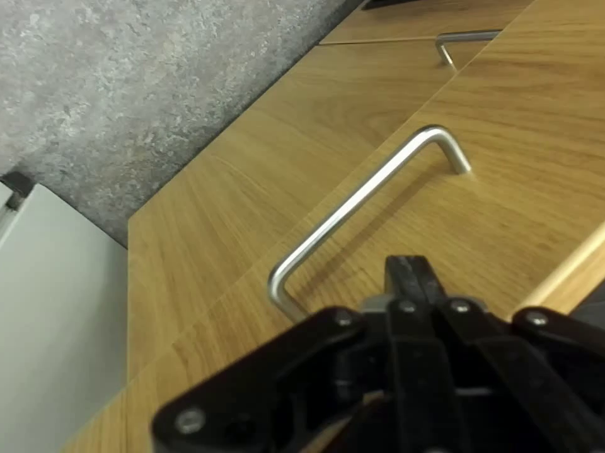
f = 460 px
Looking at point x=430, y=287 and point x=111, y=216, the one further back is point x=111, y=216.
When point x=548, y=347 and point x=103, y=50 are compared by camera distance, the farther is point x=103, y=50.
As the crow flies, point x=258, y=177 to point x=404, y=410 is 49 centimeters.
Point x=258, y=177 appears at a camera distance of 56 centimeters.
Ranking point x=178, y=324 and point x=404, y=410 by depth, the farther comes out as point x=178, y=324.
